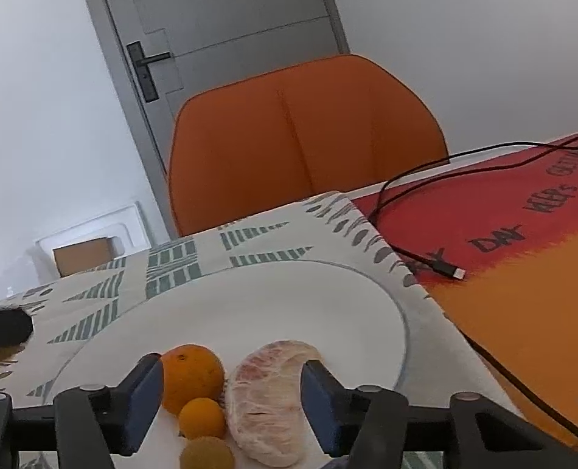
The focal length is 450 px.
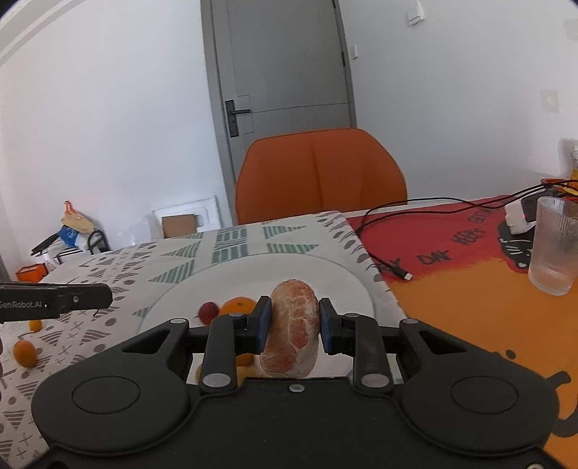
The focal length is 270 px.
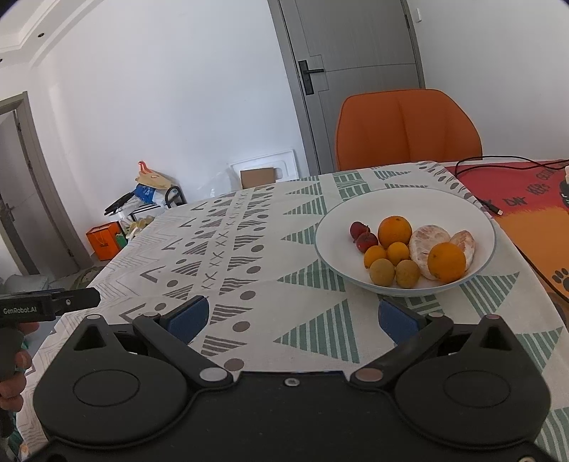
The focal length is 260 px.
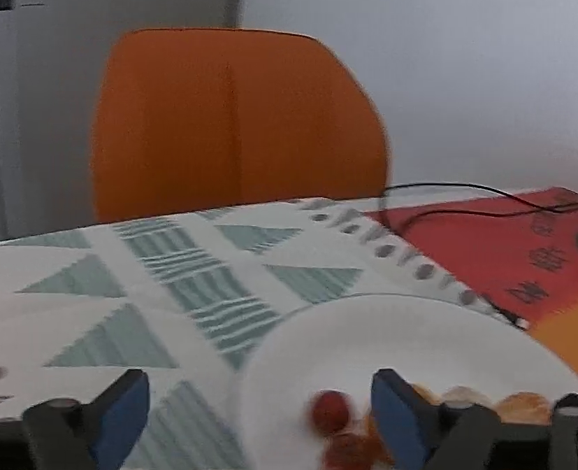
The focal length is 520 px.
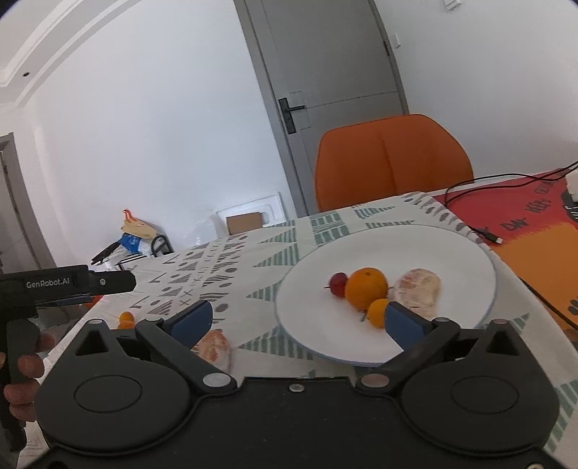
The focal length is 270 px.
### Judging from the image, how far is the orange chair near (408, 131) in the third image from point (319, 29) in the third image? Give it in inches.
About 44 in apart.

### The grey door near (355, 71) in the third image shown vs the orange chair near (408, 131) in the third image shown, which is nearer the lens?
The orange chair sits closer.

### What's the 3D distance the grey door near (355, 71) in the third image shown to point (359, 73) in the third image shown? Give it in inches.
Approximately 1 in.

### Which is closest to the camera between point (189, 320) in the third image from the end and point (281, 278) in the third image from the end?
Point (189, 320) in the third image from the end is closer to the camera.

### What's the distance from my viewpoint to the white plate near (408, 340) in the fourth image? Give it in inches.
Depth: 13 in.

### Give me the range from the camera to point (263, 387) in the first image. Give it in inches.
Somewhere near 9 in.

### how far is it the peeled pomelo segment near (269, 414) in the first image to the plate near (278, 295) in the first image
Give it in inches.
4 in or so.

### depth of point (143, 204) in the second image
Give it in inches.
That's 64 in.

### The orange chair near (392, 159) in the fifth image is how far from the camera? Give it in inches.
It's 30 in away.

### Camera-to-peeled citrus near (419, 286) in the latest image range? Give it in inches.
Its depth is about 9 in.

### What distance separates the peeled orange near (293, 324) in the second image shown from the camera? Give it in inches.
Maybe 4 in.

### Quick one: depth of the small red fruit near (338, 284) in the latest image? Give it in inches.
11 in, roughly.

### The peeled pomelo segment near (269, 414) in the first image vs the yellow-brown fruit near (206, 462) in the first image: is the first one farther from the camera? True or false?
true

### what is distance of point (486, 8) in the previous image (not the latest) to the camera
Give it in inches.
Around 35 in.

